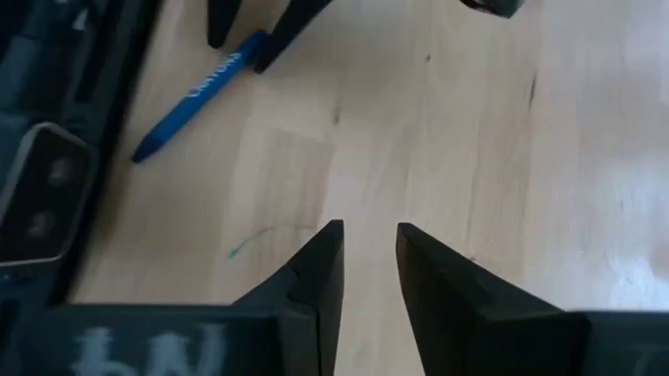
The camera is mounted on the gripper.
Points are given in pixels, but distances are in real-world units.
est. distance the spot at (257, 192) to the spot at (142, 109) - 2.4 inches.
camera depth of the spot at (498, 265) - 8.1 inches.
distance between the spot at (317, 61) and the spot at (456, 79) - 3.6 inches.
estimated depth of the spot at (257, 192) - 6.3 inches.
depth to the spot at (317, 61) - 7.1 inches.
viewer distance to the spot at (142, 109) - 5.8 inches.
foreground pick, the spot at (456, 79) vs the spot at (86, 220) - The spot at (86, 220).
